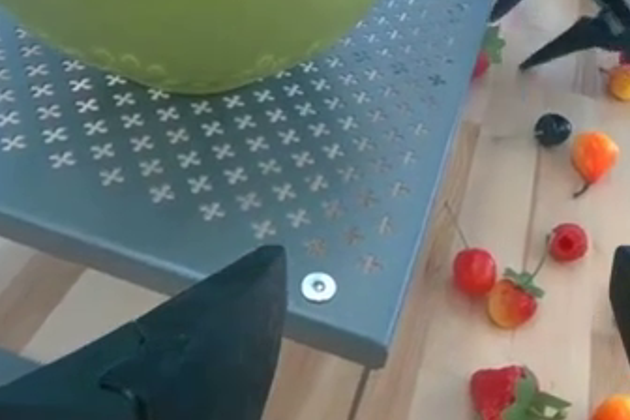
Facing the same way as the lens, would the dark round berry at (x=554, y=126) be off to your left or right? Format: JSON
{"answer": "right"}
If the gripper must avoid moving toward the dark round berry, should it shift right or left in the camera image? Format: JSON
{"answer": "left"}
